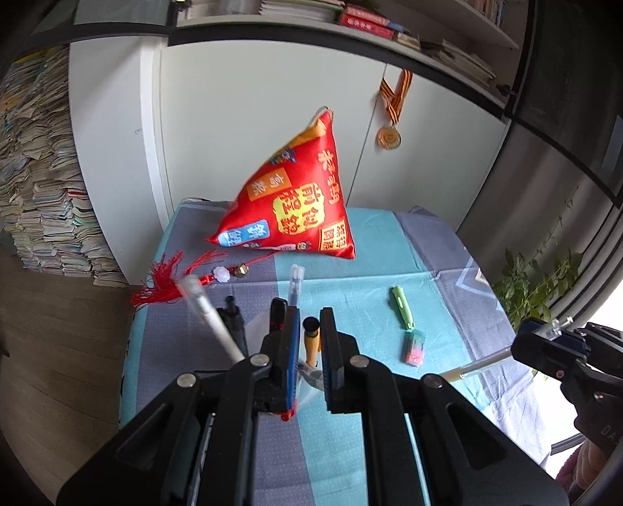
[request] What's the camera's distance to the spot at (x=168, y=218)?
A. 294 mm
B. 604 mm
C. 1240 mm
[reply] B
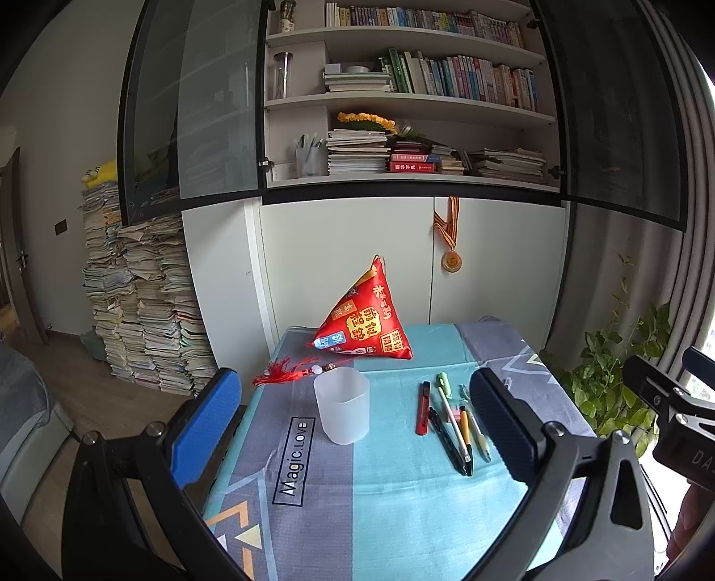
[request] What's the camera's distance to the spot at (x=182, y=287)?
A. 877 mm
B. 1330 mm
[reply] A
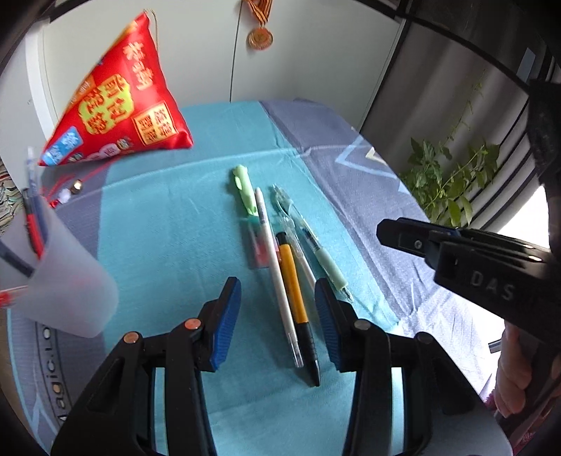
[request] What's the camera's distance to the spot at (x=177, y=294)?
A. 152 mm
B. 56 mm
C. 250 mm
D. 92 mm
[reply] A
